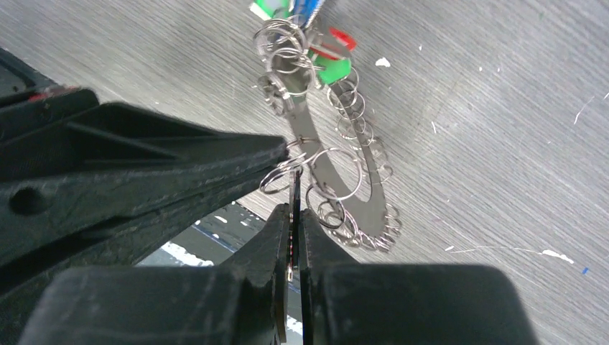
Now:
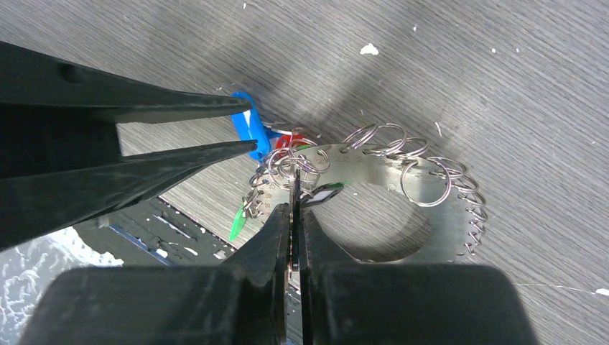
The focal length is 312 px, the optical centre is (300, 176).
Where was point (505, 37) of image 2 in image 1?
[489, 59]
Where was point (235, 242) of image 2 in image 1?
[260, 212]
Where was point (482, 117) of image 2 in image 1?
[468, 119]
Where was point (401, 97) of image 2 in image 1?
[405, 101]
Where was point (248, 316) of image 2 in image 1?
on the gripper
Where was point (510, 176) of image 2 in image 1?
[486, 165]
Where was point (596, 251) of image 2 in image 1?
[545, 223]
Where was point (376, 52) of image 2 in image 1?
[388, 64]
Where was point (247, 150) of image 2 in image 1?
moved
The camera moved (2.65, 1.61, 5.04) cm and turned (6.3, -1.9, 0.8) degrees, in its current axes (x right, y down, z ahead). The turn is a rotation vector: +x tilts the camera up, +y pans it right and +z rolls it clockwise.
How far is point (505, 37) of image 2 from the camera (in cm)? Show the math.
In image 1: (489, 59)
Lens distortion: small
Corrected for the turn = (489, 59) rotated by (-6.3, 1.9, -0.8) degrees = (495, 92)
Disparity in y = 92 - 37 = 55 px
Pixels from centre = 92 - 176 = -84 px
Depth = (focal length × move down - pixels from centre × move ahead) / disparity = (312 × 1.61 - (-84) × 5.04) / 55 = (502.32 - (-423.36)) / 55 = 925.68 / 55 = 16.8 cm
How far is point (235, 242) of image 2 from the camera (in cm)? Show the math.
In image 1: (260, 212)
Lens distortion: small
Corrected for the turn = (260, 212) rotated by (-6.3, 1.9, -0.8) degrees = (271, 248)
Disparity in x = 271 - 235 = 36 px
Pixels from centre = 271 - 300 = -29 px
Depth = (focal length × move right - pixels from centre × move ahead) / disparity = (312 × 2.65 - (-29) × 5.04) / 36 = (826.8 - (-146.16)) / 36 = 972.96 / 36 = 27.0 cm
